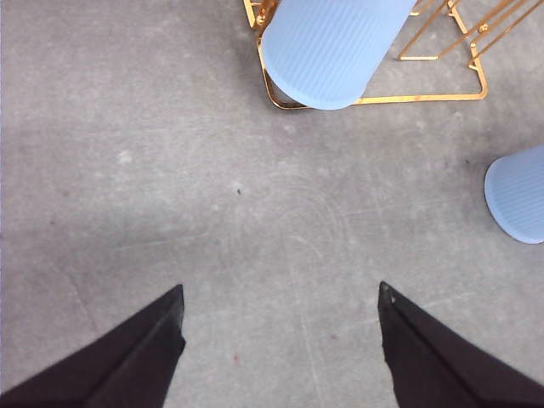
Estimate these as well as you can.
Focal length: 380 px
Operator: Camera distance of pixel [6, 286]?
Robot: I'd say 223 millimeters.
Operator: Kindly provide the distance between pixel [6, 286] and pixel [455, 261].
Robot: Close to 319 millimeters.
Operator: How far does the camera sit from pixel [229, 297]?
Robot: 259 millimeters or so.
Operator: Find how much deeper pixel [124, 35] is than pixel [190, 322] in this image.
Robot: About 46 millimeters.
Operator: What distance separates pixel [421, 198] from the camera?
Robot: Around 332 millimeters.
